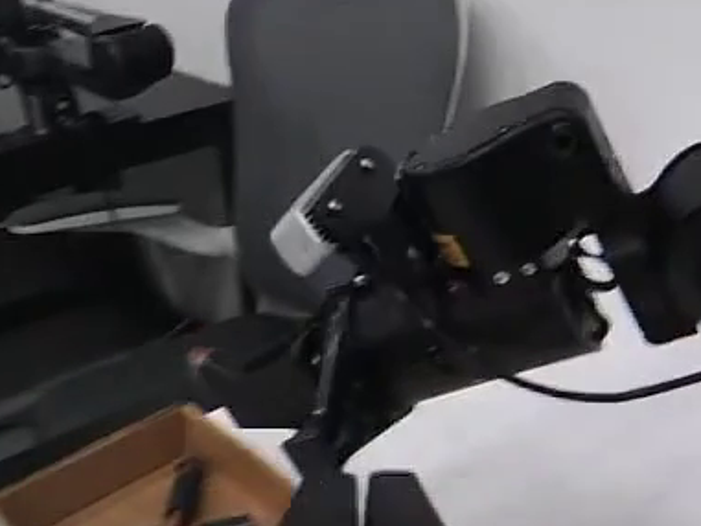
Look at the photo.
Q: Say whether the grey chair at <343, 57> sits closer to the lens than the surface at <100, 517> does. (yes/no)
A: No
Q: What's the range from the camera to the surface at <635, 230>? Answer in a sentence.
A: It's about 38.5 centimeters away.
Q: From the grey chair at <343, 57>, how far is the surface at <56, 263>? Tell me briefly.
A: Best guess: 62.4 centimeters.
Q: How much larger is the depth of the surface at <56, 263> than that of the surface at <435, 405>? Tell me briefly.
A: Something like 56.3 centimeters.
Q: I need to know which is nearer the camera, the surface at <613, 490> or the surface at <96, 387>. Answer in a sentence.
A: I'd say the surface at <613, 490>.
Q: Estimate the distance that separates the surface at <635, 230> and the surface at <100, 517>. Answer in a sentence.
A: It's about 41.6 centimeters.
